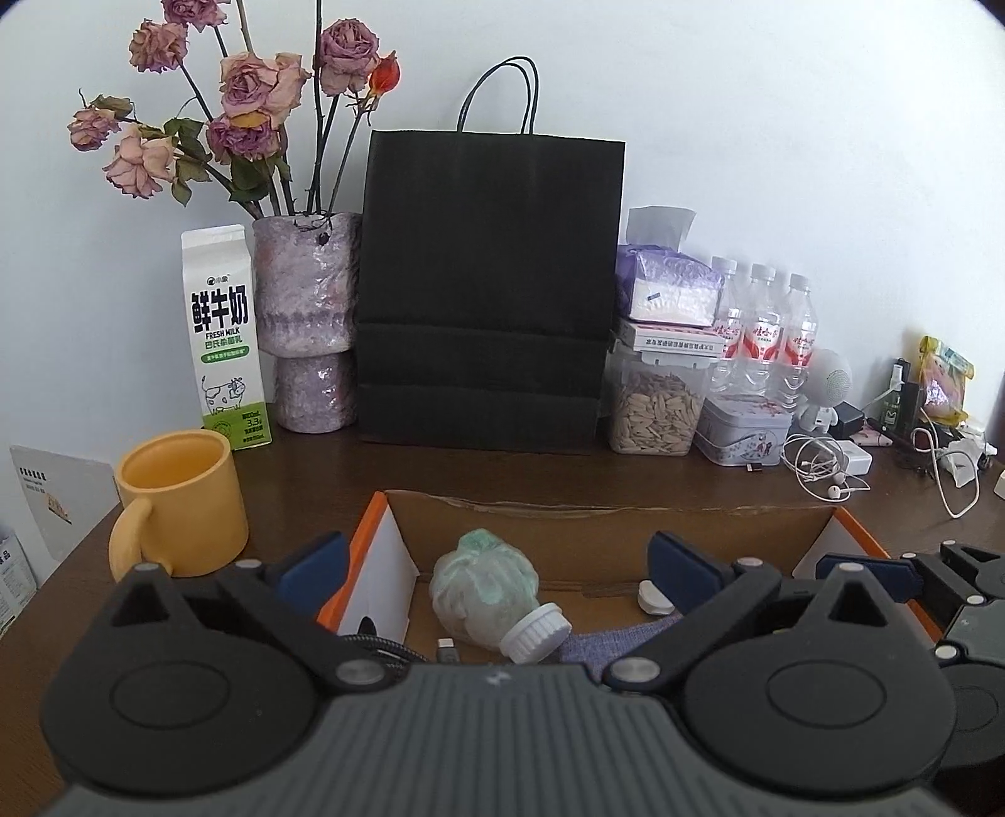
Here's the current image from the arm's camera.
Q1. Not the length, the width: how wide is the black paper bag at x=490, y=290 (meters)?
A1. 0.253

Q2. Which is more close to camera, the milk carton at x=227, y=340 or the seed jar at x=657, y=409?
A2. milk carton

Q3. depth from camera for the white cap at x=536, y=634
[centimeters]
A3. 21.8

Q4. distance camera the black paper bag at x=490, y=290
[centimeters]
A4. 44.6

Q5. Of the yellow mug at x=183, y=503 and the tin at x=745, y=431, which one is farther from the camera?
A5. tin

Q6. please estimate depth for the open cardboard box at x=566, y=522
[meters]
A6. 0.283

